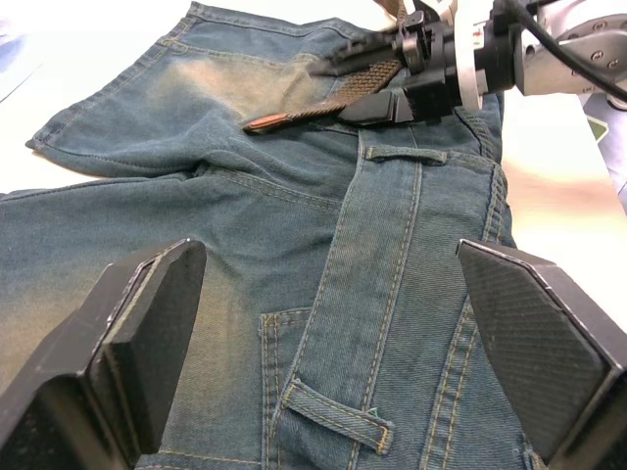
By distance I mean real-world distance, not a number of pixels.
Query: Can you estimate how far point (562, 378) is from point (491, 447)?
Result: 0.146 m.
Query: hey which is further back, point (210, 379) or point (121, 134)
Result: Point (121, 134).
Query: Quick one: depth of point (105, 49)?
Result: 0.489 m.
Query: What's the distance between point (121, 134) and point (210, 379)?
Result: 0.258 m.
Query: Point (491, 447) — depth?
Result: 0.183 m.
